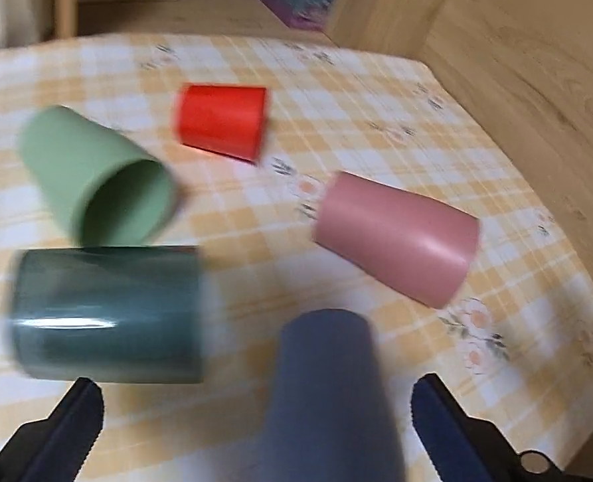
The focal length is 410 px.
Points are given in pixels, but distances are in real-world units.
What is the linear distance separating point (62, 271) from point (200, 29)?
0.490m

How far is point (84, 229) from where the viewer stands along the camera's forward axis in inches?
9.01

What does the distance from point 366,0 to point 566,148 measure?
13.87 inches

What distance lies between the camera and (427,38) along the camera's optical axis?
605 mm

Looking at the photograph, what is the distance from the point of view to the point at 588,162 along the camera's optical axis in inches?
16.33

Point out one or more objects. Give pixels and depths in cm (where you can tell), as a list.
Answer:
- blue cup (328,425): 15.7 cm
- pink cup (398,236): 25.4 cm
- clear teal cup (109,315)
- red cup (222,123): 28.9 cm
- green cup (99,186)

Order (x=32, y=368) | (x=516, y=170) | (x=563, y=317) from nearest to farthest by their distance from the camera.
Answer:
(x=32, y=368), (x=563, y=317), (x=516, y=170)

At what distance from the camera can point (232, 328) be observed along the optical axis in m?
0.237

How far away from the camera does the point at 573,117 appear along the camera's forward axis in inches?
16.54

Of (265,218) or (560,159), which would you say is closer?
(265,218)

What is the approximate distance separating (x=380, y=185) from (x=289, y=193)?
80 millimetres

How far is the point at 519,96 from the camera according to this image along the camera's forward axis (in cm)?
48.7

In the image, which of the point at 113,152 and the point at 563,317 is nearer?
the point at 113,152

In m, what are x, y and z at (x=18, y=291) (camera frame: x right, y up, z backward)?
(-0.118, -0.020, -0.144)

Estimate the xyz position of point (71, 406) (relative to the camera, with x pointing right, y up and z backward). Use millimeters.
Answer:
(-55, -41, -84)

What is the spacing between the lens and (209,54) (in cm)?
43.5

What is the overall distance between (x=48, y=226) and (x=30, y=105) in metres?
0.154

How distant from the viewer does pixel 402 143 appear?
1.417ft
